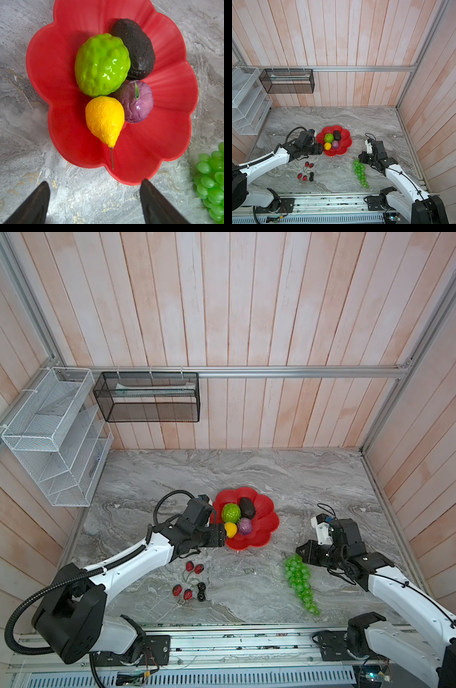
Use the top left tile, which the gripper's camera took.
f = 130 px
The off-center distance of the red fruit bowl at (171, 116) from the gripper centerline is 13.3 cm to the right.
The axial distance from the jaws to the red fruit bowl at (171, 116) is 12.6 cm.
